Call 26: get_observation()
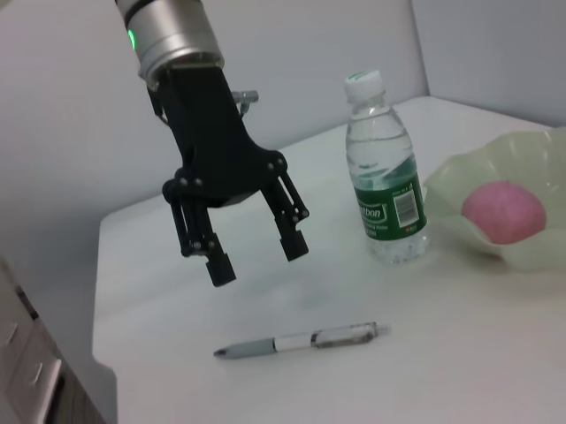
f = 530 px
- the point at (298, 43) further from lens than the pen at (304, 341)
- Yep
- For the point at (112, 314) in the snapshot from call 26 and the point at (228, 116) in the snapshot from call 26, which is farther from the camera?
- The point at (112, 314) in the snapshot from call 26
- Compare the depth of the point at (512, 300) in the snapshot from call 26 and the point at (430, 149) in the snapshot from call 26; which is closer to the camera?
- The point at (512, 300) in the snapshot from call 26
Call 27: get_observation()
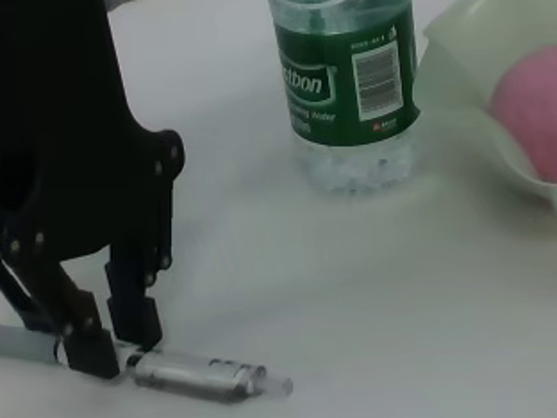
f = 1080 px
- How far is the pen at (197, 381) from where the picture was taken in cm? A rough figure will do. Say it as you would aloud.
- Thirty-nine centimetres
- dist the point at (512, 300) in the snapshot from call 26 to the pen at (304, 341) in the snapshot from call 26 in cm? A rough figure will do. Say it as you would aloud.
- Seventeen centimetres
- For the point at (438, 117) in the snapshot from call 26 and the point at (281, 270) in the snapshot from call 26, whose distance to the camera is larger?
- The point at (438, 117) in the snapshot from call 26
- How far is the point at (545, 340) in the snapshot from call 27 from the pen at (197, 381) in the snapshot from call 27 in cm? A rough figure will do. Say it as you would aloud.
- Thirteen centimetres
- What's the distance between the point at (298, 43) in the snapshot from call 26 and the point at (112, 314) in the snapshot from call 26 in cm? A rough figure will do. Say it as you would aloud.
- Fifty-three centimetres
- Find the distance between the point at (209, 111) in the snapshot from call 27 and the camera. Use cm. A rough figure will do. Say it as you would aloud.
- Fifty-seven centimetres
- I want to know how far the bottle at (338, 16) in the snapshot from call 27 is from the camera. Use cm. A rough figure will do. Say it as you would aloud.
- Forty-three centimetres
